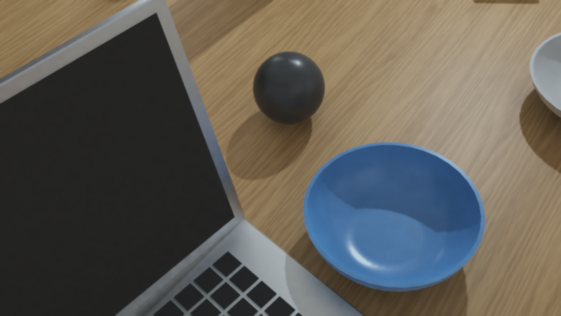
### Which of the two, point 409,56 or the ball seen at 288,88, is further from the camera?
point 409,56

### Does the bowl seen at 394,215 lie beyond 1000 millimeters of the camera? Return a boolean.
False

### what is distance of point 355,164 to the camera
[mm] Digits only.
508

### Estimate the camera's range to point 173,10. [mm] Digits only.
717

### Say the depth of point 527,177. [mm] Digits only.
521

